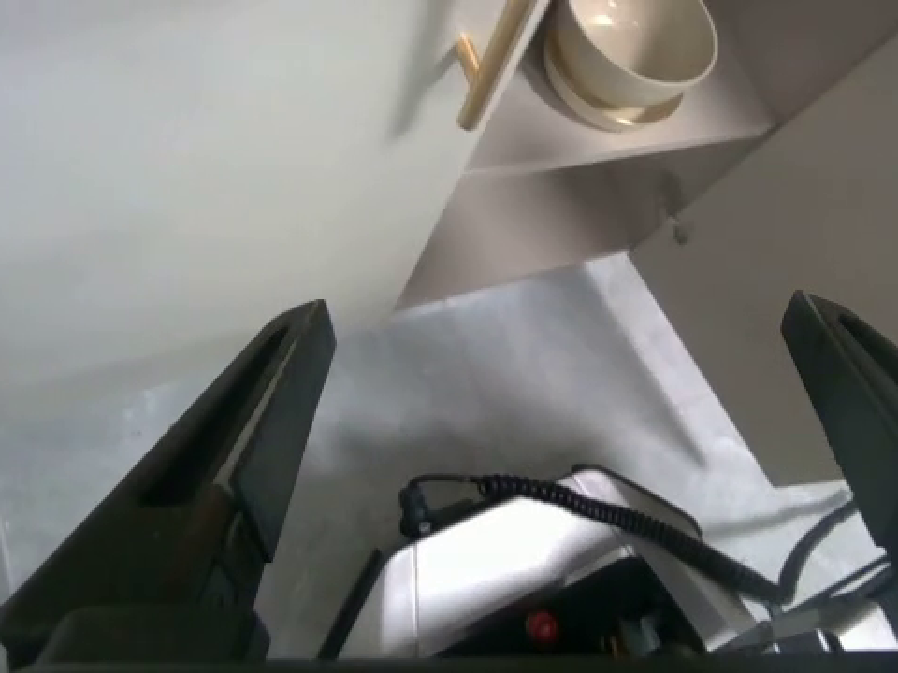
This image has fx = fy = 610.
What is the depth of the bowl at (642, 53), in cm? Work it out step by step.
Physical span ≈ 13.5 cm
Opposite edges: (562, 53), (717, 53)
Span in the image = 717 - 562 = 155 px
Depth = focal length * physical span / span in the image = 610 * 13.5 / 155 = 53.1 cm
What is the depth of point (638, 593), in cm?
62.9
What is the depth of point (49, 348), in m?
0.393
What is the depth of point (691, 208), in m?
0.740
